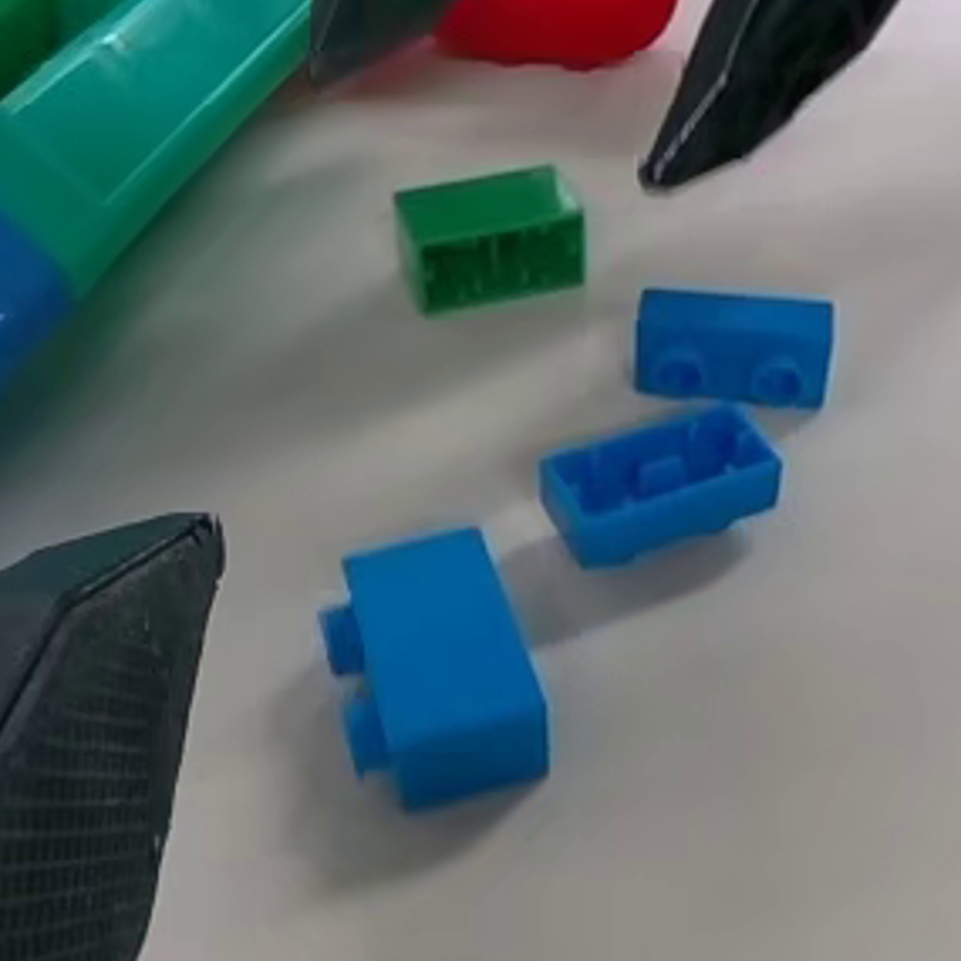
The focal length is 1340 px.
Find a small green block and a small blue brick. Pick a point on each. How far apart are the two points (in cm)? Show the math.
Small green block: pixel (500, 237), depth ≈ 24.6 cm
Small blue brick: pixel (450, 709), depth ≈ 16.3 cm
Difference across the image ≈ 7.3 cm
Depth difference = 24.6 − 16.3 = 8.3 cm
Distance = √(difference across the image² + depth difference²) = √(7.3² + 8.3²) = 11.1 cm
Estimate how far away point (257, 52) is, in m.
0.262
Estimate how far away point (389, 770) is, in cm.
17.4
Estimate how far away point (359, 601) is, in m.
0.177
